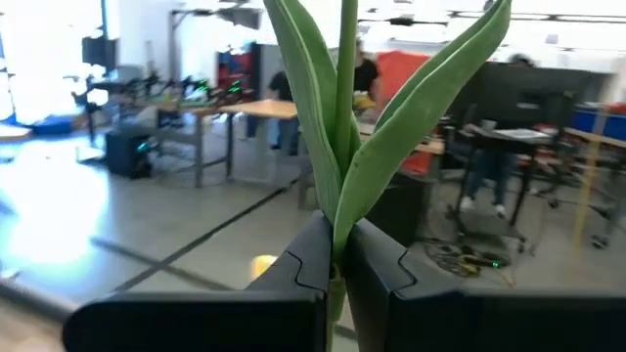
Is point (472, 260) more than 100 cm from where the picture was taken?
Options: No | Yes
Yes
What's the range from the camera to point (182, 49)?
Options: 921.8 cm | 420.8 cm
420.8 cm
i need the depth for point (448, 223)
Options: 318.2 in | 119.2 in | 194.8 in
119.2 in
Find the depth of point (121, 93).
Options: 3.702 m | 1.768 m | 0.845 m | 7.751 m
3.702 m
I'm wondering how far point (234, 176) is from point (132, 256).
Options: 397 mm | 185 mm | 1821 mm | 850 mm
1821 mm
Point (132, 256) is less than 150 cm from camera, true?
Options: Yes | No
No
